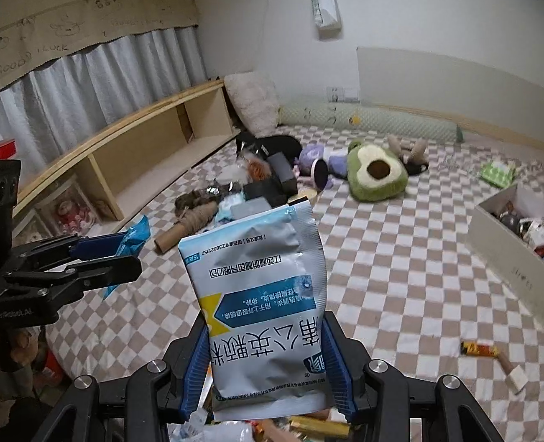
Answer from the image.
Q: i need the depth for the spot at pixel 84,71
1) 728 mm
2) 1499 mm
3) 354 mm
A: 1) 728 mm
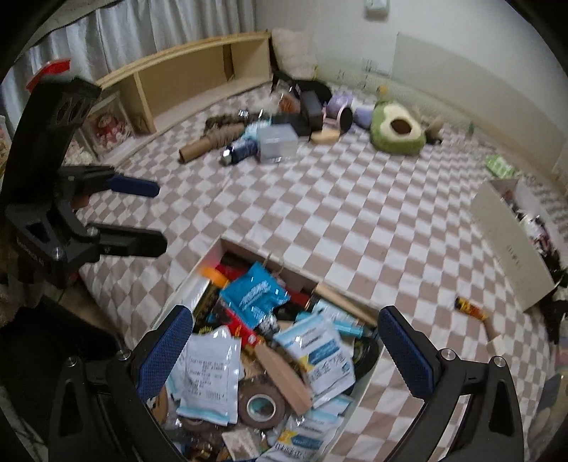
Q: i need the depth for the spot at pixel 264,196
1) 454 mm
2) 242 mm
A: 1) 454 mm
